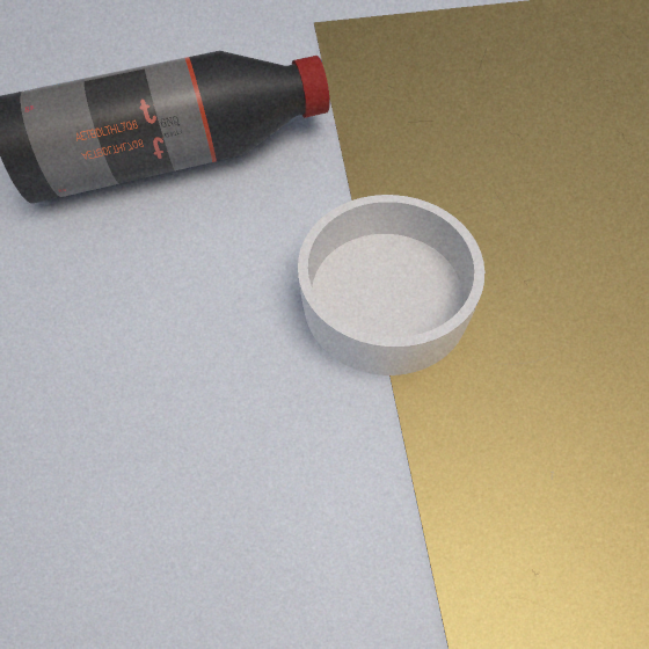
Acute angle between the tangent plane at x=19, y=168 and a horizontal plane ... 68°
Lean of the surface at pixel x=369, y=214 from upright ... 2°
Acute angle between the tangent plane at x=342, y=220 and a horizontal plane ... 88°
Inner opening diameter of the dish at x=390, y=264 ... 0.072 m
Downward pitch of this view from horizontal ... 60°
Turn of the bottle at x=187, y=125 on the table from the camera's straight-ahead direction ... 75°
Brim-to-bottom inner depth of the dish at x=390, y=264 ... 0.022 m
